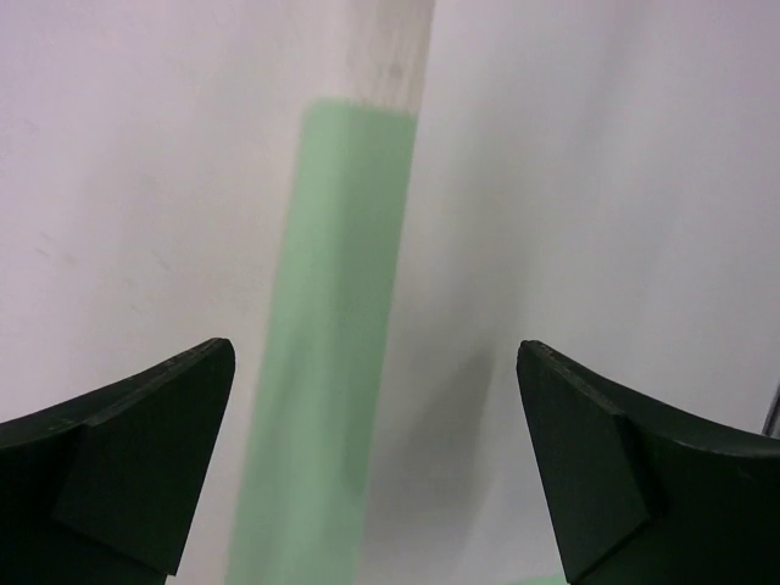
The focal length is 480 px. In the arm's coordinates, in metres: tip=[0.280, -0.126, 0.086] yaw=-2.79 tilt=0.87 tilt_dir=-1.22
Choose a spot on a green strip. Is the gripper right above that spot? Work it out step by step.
Green strip: pixel (329, 305)
Where the gripper would land: (382, 328)
Gap right in the image ~ -0.027 m
Gap up in the image ~ 0.012 m
Image right, in the arm's axes = (cos(yaw), sin(yaw)) = (cos(-2.79), sin(-2.79)) = (-0.939, -0.344)
Image up, in the arm's axes = (-sin(yaw), cos(yaw)) = (0.344, -0.939)
Move = gap right * image right + gap up * image up = -0.027 * (-0.939, -0.344) + 0.012 * (0.344, -0.939) = (0.029, -0.002) m
Goal = tip + move = (0.280, -0.126) + (0.029, -0.002) = (0.309, -0.128) m
Length of the move = sqrt(0.029**2 + (-0.002)**2) = 0.029 m
Lined up (within 0.02 m)? 0.029 >= 0.02, so no
